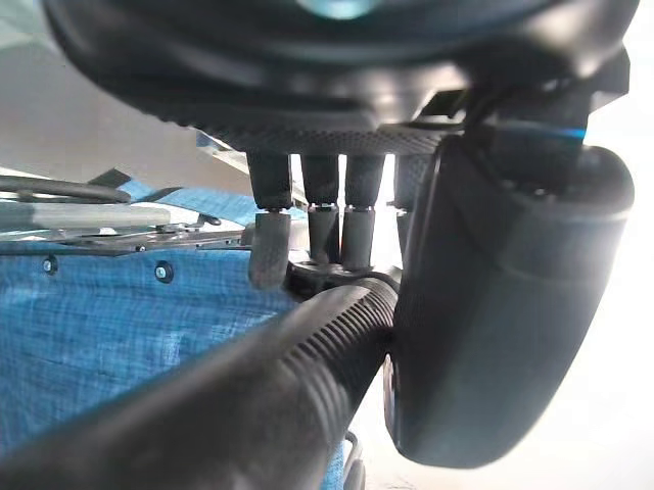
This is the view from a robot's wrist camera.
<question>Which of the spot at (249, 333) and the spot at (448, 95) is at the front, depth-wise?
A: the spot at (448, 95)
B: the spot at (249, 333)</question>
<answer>A</answer>
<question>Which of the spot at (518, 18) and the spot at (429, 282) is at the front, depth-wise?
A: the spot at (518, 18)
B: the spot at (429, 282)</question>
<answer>A</answer>
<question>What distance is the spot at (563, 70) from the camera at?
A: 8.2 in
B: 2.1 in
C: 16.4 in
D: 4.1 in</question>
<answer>B</answer>
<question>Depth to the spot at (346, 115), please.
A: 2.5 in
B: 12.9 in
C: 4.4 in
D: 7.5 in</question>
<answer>A</answer>
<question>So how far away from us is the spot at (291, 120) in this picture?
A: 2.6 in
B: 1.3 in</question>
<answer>A</answer>
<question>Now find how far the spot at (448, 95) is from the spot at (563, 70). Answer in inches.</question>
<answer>0.7 in.</answer>
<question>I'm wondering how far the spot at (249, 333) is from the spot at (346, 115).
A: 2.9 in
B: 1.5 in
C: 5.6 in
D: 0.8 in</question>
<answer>A</answer>
